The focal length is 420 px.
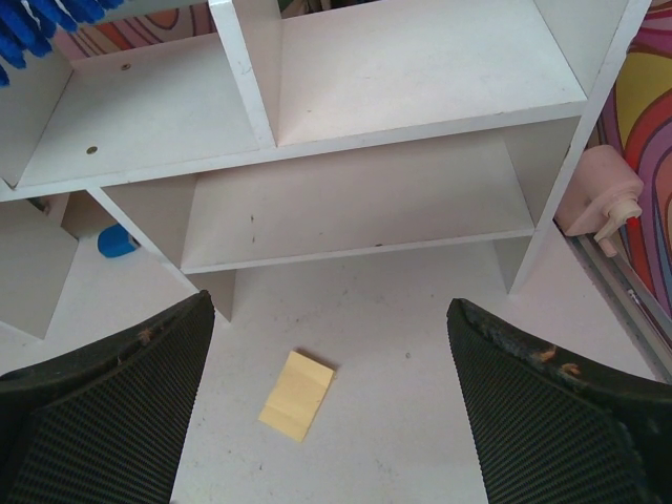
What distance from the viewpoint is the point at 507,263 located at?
42.9 cm

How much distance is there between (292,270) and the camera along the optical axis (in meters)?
0.502

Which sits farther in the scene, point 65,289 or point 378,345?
point 65,289

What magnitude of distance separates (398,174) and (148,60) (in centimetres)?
23.3

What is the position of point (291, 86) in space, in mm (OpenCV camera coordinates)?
(-30, -116, 283)

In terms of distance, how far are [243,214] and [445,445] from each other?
285 mm

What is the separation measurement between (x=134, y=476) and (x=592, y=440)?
0.092m

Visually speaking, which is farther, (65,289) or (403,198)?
(65,289)

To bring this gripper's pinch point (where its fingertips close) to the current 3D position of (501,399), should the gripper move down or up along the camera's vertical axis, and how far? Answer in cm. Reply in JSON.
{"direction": "down", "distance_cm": 1.8}

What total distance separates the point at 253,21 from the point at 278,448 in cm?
35.8

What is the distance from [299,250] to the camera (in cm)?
36.7

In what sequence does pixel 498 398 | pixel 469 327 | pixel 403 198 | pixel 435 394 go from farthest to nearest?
pixel 435 394 > pixel 403 198 > pixel 469 327 > pixel 498 398

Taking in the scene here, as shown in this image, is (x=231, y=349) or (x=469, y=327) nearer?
(x=469, y=327)

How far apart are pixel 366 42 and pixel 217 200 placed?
207mm

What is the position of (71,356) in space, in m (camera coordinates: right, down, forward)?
(-0.056, 0.021, 0.087)

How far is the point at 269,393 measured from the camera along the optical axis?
0.429m

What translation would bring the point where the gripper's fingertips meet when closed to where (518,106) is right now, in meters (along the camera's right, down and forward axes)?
(0.107, -0.104, 0.089)

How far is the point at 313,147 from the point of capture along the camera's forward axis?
0.257 metres

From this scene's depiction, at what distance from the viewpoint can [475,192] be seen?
366 mm

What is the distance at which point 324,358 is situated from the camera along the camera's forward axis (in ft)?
1.435

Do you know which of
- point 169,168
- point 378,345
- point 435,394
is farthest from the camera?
point 378,345

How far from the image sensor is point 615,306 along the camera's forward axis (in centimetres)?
42.8

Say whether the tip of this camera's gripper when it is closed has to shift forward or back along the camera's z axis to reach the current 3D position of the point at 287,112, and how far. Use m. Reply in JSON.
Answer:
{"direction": "forward", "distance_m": 0.120}

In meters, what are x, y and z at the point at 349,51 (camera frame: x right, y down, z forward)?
(0.010, -0.145, 0.292)

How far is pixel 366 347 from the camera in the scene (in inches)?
17.19

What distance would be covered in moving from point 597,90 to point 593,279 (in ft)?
0.911

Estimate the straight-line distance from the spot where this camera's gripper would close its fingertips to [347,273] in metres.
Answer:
0.338
